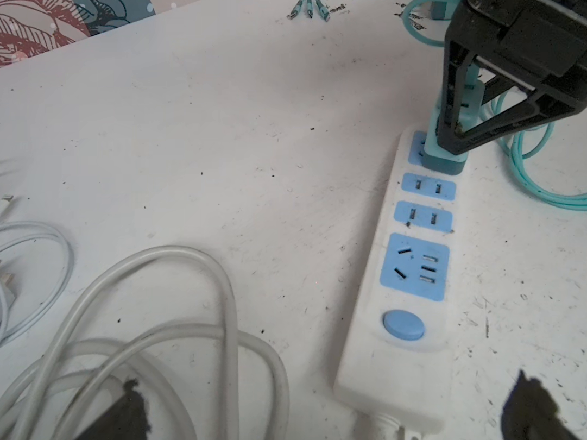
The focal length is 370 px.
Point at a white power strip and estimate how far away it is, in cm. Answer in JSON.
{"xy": [396, 359], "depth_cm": 17.2}
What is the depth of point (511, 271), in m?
0.23
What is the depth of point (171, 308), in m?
0.22
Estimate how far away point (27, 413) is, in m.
0.18
